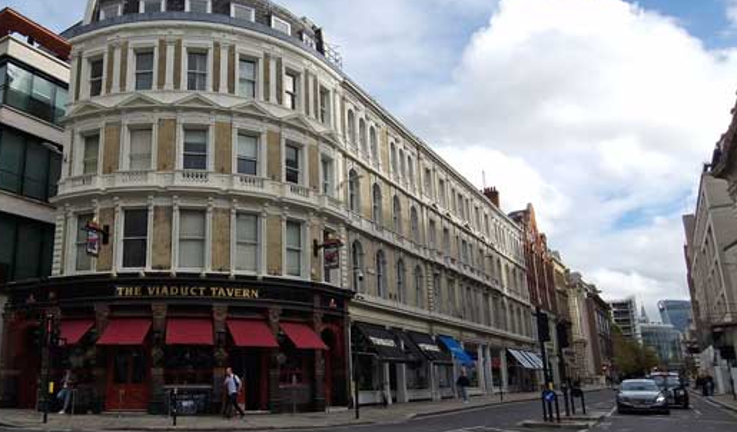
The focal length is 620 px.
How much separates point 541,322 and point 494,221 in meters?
39.3

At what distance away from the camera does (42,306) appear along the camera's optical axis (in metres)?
24.3

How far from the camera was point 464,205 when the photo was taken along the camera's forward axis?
51.3 metres

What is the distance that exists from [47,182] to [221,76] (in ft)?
37.2

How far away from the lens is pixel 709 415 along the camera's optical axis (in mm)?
26250

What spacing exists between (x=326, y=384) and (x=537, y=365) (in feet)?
124

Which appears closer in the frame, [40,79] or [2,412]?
[2,412]

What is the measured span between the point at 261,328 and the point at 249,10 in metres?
15.5

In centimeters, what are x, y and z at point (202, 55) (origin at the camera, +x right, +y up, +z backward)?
(-752, 729, -2723)

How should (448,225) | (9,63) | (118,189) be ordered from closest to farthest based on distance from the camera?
(118,189)
(9,63)
(448,225)

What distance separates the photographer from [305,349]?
25.9m

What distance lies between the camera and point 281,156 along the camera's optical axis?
2750 cm

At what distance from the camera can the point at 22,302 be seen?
82.7 feet

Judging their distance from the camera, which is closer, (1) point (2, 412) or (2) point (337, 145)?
(1) point (2, 412)

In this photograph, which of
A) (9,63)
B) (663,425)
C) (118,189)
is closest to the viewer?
(663,425)

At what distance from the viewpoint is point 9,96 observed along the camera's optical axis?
2871 cm

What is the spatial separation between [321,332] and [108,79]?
1464 centimetres

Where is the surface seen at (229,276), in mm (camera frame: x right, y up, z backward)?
(-5591, -2440, -24316)

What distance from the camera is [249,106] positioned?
2694 centimetres

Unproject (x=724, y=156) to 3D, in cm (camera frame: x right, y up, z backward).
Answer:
(2533, 427, -4657)

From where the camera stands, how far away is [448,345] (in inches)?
1598

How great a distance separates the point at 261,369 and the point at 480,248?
32.0 m
